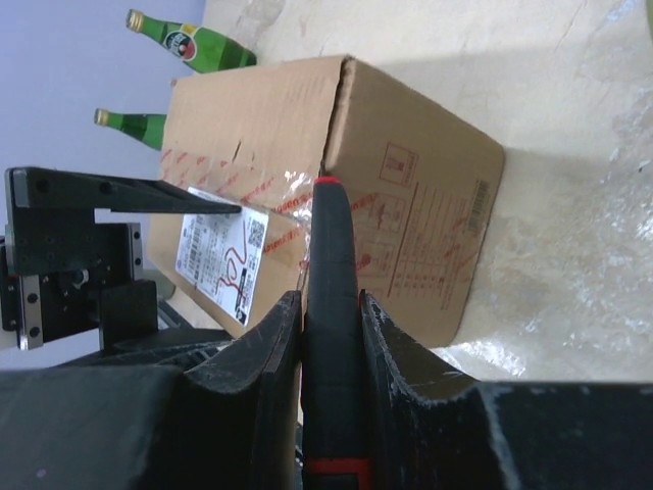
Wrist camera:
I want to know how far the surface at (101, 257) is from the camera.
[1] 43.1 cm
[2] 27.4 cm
2

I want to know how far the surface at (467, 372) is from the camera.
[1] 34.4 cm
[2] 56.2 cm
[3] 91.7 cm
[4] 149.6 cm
1

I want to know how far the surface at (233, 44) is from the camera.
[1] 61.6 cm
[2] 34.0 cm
1

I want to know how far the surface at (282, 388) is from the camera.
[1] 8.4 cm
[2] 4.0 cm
1

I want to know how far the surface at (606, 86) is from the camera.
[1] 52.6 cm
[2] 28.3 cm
2

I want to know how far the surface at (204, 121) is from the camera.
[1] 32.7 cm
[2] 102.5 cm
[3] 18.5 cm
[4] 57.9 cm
1

